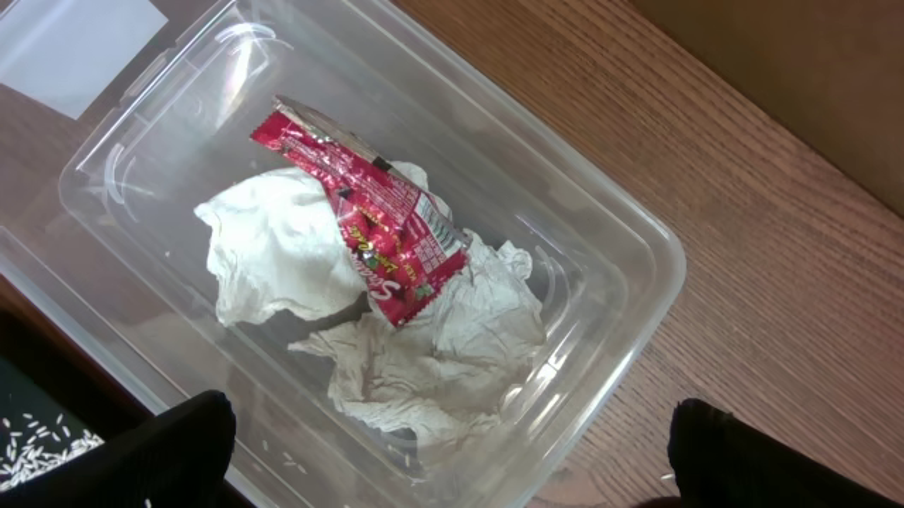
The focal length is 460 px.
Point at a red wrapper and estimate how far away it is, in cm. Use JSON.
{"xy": [406, 244], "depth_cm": 24.8}
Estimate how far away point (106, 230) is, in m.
0.29
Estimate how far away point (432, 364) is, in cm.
25.8
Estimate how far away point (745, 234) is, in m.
0.29
